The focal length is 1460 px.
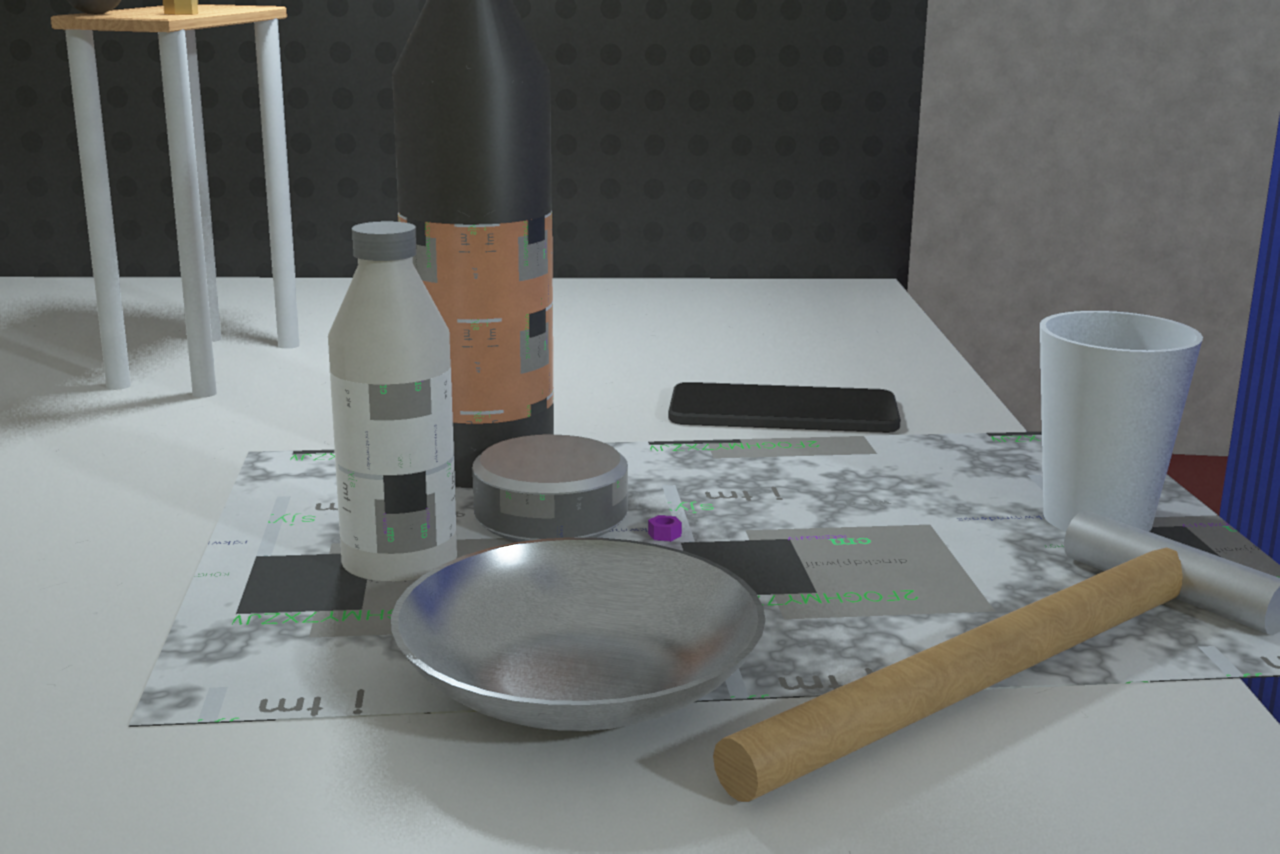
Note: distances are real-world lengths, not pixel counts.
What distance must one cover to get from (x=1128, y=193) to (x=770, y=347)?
96.86 inches

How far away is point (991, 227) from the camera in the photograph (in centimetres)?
339.2

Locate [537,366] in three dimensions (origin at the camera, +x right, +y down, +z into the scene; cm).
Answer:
(-5.9, -3.5, 84.5)

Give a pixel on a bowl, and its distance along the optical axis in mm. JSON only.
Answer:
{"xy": [578, 630], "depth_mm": 671}

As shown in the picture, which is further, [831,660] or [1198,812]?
[831,660]

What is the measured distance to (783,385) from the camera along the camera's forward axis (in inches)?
40.19

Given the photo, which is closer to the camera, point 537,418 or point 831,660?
point 831,660

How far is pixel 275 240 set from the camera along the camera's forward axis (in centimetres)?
109.9

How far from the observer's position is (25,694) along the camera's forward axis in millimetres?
620

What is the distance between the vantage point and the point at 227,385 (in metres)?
1.036

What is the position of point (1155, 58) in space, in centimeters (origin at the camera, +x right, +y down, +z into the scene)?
(114.4, -81.8, 323.3)

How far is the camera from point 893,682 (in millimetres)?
585

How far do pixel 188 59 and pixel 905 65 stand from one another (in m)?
0.618

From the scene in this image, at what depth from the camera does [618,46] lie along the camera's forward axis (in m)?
1.292

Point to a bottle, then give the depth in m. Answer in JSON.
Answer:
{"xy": [392, 414], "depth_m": 0.700}

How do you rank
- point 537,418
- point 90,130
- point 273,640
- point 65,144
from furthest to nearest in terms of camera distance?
1. point 65,144
2. point 90,130
3. point 537,418
4. point 273,640

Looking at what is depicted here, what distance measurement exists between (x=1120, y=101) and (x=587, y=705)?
305.3 cm

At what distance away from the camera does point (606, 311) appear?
48.99 inches

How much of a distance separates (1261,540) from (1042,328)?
73.2 centimetres
